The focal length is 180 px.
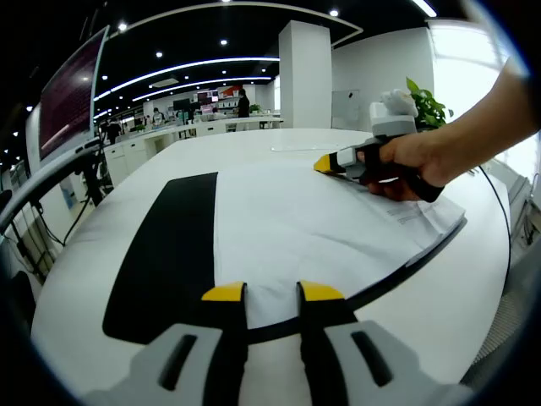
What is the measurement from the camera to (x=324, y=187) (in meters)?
0.256

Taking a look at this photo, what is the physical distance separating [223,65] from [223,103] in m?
1.823

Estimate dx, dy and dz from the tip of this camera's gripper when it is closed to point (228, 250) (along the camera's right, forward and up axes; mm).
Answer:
(-44, 41, 15)

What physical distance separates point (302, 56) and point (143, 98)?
19.233 ft

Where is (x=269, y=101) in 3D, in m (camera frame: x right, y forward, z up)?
(-0.138, 6.151, 3.965)

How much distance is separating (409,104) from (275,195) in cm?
23.3

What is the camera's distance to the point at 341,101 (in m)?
2.973

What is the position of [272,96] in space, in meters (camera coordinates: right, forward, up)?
(-0.006, 5.967, 4.094)

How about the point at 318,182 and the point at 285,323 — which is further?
the point at 318,182

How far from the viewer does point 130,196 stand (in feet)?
0.897

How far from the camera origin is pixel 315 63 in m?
2.195

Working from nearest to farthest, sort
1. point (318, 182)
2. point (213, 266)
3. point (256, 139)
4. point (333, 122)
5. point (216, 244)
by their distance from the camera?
point (213, 266) < point (216, 244) < point (318, 182) < point (256, 139) < point (333, 122)

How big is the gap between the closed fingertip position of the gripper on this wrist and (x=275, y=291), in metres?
0.006

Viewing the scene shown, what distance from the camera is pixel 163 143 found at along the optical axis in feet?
8.364

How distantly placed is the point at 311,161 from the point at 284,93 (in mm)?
2917

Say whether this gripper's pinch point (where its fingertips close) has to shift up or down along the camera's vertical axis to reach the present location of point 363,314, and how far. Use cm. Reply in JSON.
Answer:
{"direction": "down", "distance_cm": 2.0}

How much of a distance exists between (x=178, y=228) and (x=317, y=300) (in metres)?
0.170

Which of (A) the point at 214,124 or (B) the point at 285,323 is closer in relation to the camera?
(B) the point at 285,323

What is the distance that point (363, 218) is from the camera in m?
0.181

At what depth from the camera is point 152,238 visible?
16.9 cm

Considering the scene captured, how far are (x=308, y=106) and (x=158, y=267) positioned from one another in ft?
9.802

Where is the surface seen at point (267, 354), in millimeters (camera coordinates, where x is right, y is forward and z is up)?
(-3, 78, -91)

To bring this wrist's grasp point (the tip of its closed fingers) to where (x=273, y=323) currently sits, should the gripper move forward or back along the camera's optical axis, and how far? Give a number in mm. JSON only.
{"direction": "back", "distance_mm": 20}

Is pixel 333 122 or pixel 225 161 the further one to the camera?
pixel 333 122

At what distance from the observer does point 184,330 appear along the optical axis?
56 mm

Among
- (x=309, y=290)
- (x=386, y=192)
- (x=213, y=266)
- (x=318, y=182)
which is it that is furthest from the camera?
(x=318, y=182)

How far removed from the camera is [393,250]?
0.134 meters
